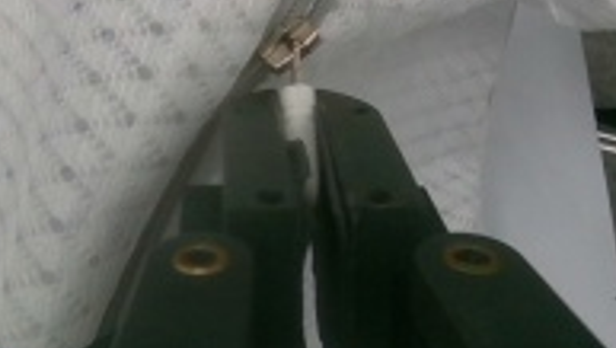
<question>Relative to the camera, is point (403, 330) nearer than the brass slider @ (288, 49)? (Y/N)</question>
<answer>Y</answer>
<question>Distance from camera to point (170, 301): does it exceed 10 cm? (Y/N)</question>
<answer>N</answer>
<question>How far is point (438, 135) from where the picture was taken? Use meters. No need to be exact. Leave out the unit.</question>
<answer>0.18</answer>
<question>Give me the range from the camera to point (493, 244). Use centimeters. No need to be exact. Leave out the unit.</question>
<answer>8</answer>
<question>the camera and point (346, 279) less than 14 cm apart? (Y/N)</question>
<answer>Y</answer>
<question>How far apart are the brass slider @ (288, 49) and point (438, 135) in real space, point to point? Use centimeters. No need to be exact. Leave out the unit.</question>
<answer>8</answer>
